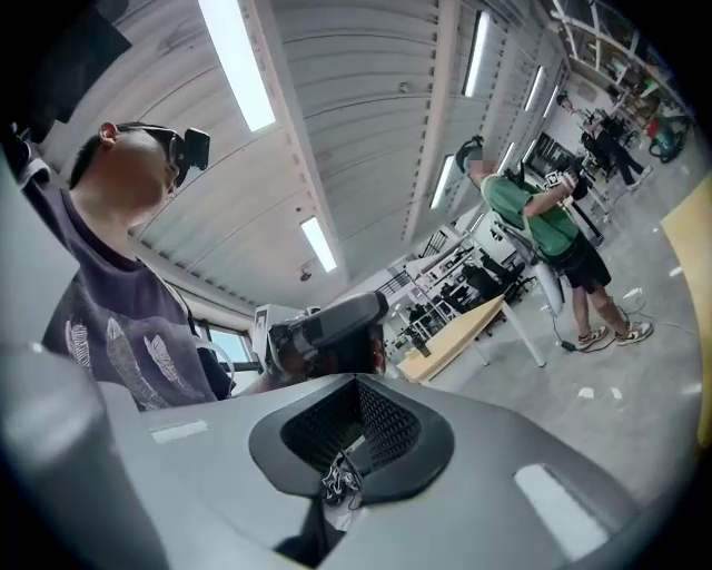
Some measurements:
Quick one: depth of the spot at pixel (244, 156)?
3.5 ft
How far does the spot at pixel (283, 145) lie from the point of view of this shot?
3.9 ft
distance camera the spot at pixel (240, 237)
5.5 ft
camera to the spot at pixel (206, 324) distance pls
6.3 ft
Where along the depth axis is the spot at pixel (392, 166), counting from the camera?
6.9 ft
